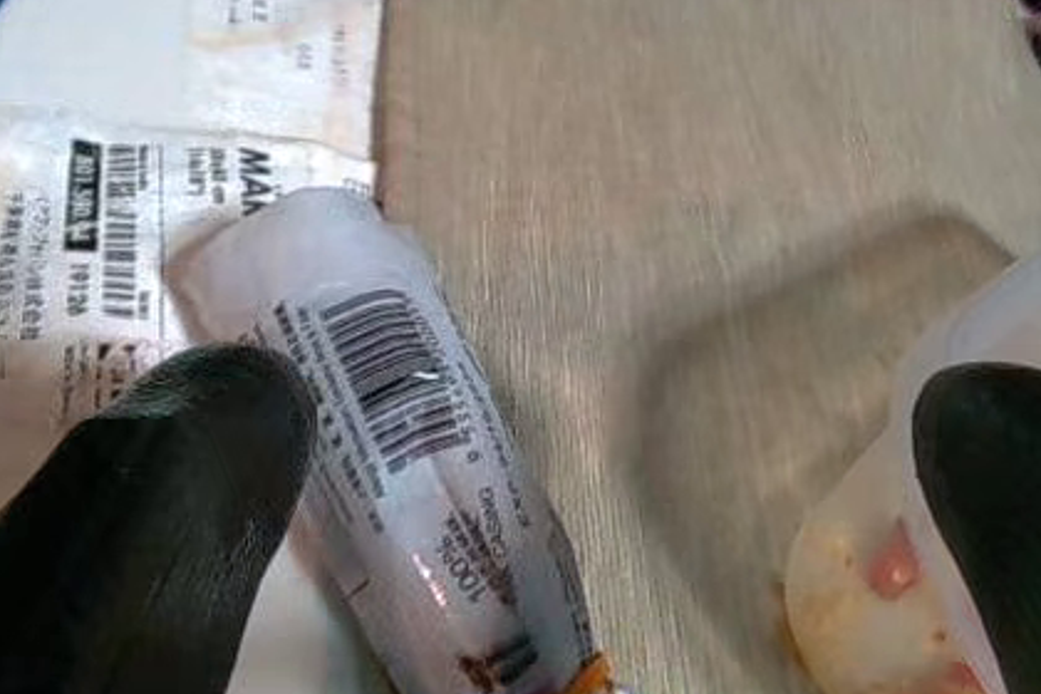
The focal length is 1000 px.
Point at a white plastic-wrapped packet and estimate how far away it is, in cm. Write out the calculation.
Position in the image: (444, 549)
Endpoints: (372, 646), (564, 532)
Span in pixels = sqrt((564 - 372)^2 + (646 - 532)^2) = 223 px
Actual span ≈ 3.2 cm
Distance = focal length * actual span / span in pixels = 1000 * 3.2 / 223 = 14.3 cm
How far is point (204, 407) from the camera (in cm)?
8.3
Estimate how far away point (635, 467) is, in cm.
19.1
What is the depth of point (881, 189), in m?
0.296
